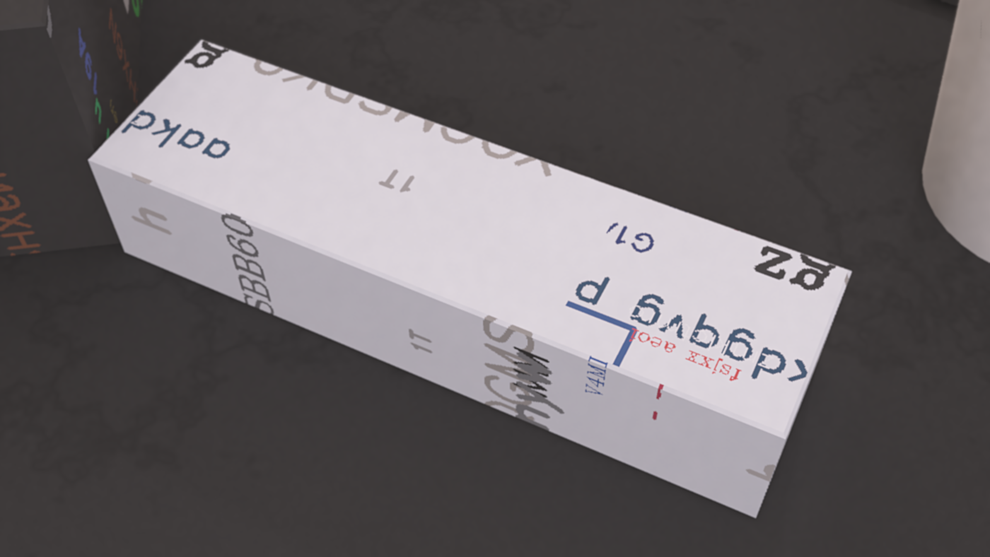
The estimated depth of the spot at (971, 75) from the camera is 11.3 inches.
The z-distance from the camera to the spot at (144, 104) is 11.9 inches.
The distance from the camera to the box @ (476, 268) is 10.7 inches.
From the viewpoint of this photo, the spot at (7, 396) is 11.6 inches away.
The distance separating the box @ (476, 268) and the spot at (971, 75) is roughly 5.0 inches.
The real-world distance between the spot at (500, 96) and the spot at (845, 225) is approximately 4.2 inches.
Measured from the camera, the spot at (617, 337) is 10.2 inches away.
